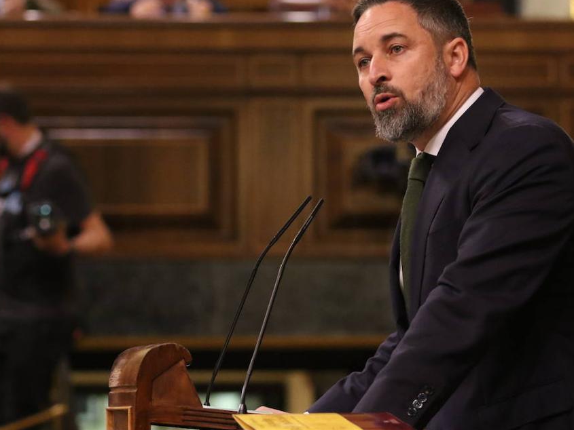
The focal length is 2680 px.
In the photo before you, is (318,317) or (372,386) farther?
(318,317)

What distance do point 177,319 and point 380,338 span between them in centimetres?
97

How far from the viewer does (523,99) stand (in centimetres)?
1323

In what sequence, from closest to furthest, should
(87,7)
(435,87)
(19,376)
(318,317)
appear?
(435,87), (19,376), (318,317), (87,7)

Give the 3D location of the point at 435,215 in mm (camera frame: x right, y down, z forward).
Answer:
(240, 1, 4339)

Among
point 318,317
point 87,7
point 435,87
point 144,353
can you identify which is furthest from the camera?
point 87,7

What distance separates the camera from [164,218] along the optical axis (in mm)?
13072

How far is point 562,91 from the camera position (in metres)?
13.3

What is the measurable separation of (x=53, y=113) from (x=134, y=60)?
0.50 metres

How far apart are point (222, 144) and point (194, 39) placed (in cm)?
55

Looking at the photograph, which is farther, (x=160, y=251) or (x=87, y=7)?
(x=87, y=7)

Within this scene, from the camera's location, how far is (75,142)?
13151mm

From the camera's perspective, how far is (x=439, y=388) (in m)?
3.83

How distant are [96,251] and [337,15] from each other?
126 inches

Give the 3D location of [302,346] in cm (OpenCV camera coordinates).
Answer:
(7, 62, 1256)

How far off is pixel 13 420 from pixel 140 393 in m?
6.97

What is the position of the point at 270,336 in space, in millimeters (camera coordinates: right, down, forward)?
(-76, 568, 12531)

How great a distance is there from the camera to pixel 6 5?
14.2 metres

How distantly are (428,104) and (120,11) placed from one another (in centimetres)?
1033

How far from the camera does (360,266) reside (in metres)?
12.8

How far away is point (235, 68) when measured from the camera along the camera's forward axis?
1322cm

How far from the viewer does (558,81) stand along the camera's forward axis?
13.3m

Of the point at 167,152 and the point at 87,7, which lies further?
the point at 87,7
